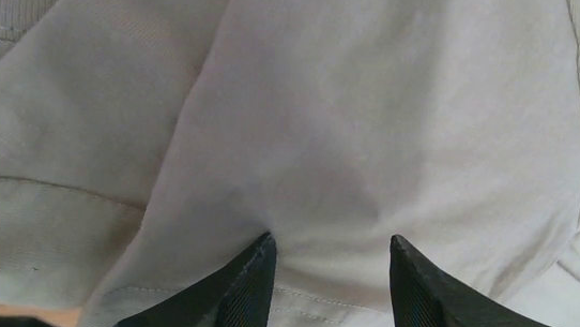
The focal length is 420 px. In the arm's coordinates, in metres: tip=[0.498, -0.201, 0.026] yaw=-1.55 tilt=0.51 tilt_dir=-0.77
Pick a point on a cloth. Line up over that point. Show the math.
Cloth: pixel (332, 88)
Going straight down, the gripper lands at: (325, 237)
Offset right in the image ~ 0.003 m
Offset up in the image ~ 0.054 m
Image right, in the arm's axes = (cos(yaw), sin(yaw)) = (cos(-1.55), sin(-1.55)) = (0.021, -1.000)
Image up, in the arm's axes = (-sin(yaw), cos(yaw)) = (1.000, 0.021)
Move = offset right * image right + offset up * image up = 0.003 * (0.021, -1.000) + 0.054 * (1.000, 0.021) = (0.054, -0.002) m
Target = tip + move = (0.498, -0.201) + (0.054, -0.002) = (0.552, -0.203) m
Length of the move = sqrt(0.054**2 + (-0.002)**2) = 0.054 m
Already lined up (within 0.02 m)? 0.054 >= 0.02, so no
